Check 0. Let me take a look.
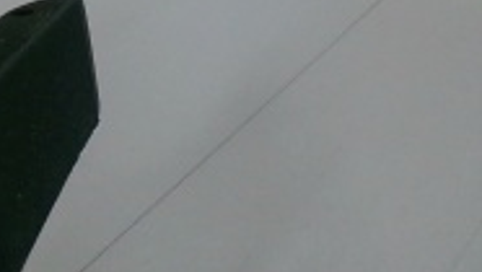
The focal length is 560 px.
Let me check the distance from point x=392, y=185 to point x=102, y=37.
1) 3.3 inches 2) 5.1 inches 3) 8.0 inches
2
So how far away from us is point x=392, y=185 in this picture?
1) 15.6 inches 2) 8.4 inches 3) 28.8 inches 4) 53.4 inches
2
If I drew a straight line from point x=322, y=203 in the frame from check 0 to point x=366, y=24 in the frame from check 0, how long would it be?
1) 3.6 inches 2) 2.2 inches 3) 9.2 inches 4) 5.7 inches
1
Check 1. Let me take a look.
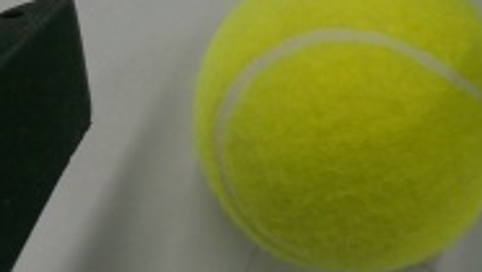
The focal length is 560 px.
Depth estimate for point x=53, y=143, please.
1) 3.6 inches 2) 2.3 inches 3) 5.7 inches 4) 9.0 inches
1
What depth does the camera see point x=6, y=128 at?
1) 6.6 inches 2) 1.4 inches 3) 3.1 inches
3
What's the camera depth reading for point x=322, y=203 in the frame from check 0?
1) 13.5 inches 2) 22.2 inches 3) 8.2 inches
3
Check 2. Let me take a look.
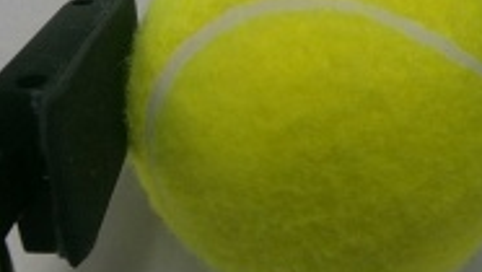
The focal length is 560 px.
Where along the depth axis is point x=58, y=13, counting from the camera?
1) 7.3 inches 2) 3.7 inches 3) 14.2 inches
2
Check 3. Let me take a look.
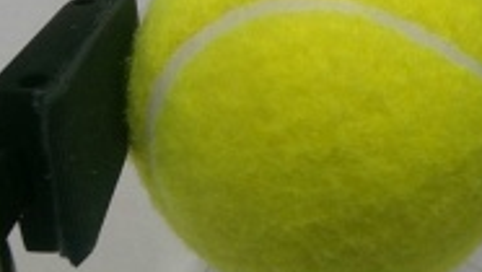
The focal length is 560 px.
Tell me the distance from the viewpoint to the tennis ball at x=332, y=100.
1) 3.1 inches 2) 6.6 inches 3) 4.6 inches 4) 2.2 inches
1
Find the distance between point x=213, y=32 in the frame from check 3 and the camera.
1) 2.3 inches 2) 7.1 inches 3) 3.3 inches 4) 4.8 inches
3
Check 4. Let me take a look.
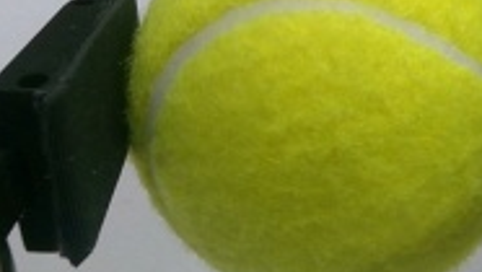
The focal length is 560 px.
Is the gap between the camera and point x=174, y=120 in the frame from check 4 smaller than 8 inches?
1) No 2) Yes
2
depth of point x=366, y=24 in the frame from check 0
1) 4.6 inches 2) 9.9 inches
2
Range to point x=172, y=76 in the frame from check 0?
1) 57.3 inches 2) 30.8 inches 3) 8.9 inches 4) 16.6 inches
3
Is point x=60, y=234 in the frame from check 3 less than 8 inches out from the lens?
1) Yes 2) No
1
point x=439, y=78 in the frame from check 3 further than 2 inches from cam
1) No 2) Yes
2
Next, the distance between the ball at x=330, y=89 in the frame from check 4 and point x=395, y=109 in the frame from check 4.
0.4 inches
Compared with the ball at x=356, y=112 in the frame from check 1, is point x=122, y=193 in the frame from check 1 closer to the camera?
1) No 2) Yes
1
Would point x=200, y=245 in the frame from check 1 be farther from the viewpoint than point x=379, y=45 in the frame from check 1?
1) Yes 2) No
1
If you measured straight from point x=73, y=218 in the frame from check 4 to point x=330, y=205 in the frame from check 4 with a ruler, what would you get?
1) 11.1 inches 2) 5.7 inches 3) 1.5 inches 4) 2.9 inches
3
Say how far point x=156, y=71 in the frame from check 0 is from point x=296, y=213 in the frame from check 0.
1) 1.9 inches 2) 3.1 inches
2
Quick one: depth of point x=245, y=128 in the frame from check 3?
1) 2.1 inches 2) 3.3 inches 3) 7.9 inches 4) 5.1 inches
2
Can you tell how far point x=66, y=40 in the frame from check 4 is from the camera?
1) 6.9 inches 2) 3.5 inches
2
